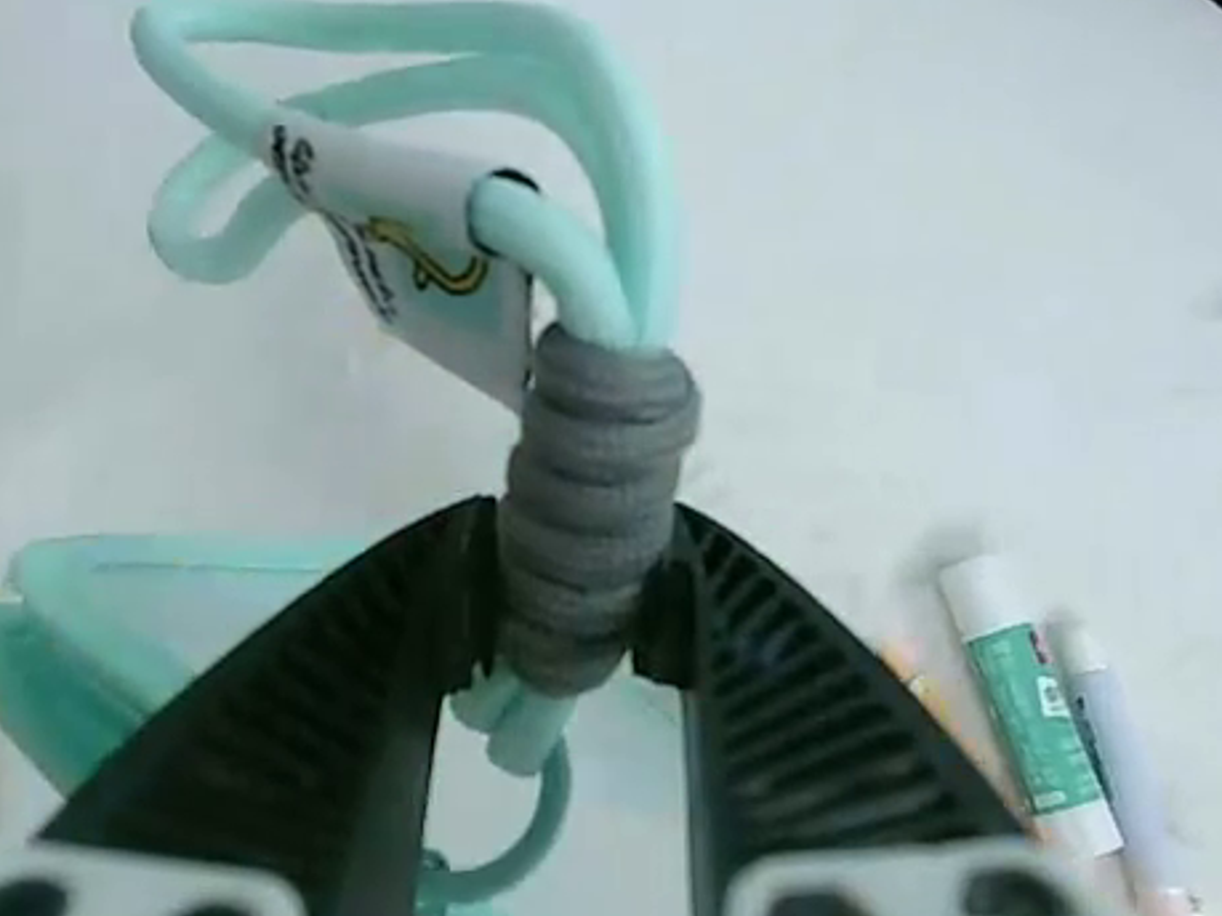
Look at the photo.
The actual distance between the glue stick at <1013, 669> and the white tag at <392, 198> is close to 0.283 m.
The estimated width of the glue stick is 0.021 m.
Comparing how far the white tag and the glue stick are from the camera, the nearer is the white tag.
